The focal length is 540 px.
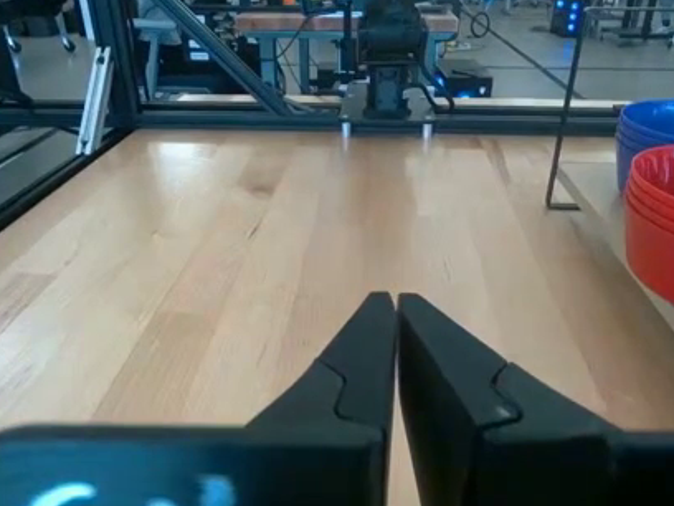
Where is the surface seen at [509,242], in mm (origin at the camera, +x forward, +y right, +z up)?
(498, 162, 10)

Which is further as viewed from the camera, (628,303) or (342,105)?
(342,105)

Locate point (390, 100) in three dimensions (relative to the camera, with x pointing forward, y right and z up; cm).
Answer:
(76.2, 7.7, 21.8)

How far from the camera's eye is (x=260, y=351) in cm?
38.1

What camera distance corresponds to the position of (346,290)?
1.449ft

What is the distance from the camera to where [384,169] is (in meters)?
0.68

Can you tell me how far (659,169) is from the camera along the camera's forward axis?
0.35 metres

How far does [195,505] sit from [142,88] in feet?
3.10

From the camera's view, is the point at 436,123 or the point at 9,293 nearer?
the point at 9,293

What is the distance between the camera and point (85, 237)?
552mm

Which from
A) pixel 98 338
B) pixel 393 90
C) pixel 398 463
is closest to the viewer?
pixel 398 463

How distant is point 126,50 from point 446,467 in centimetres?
88.8

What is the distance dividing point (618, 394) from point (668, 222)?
0.11 m

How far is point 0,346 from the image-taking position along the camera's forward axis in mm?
402

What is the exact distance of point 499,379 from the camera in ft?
0.23

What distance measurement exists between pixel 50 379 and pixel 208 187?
0.33 metres

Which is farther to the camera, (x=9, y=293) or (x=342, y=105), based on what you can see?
(x=342, y=105)

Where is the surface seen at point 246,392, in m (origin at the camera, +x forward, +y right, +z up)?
(0.347, -0.057, -0.089)

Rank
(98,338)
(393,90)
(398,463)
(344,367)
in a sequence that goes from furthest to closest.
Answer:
1. (393,90)
2. (98,338)
3. (398,463)
4. (344,367)

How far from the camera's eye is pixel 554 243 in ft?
1.62

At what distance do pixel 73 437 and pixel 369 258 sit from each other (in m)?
0.45

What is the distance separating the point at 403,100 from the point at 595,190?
0.38m

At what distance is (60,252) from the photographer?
20.68 inches
